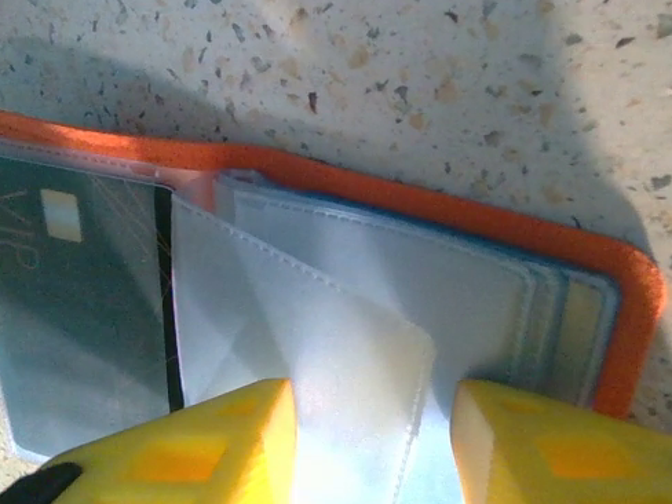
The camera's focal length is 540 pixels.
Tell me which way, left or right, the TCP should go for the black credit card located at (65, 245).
left
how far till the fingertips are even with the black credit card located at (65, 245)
roughly 3.0 cm
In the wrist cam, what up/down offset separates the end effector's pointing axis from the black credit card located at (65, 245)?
up 1.5 cm
